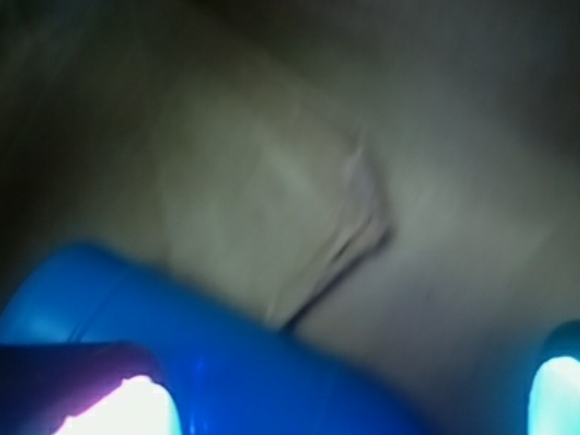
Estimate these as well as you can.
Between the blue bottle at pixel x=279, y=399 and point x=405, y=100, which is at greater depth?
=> point x=405, y=100
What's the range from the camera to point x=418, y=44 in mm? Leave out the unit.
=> 97
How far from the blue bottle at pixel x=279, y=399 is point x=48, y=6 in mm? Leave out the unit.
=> 109
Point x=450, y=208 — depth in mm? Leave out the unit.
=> 100
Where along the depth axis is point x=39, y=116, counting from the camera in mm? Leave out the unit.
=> 124
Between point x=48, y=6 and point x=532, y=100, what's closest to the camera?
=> point x=532, y=100
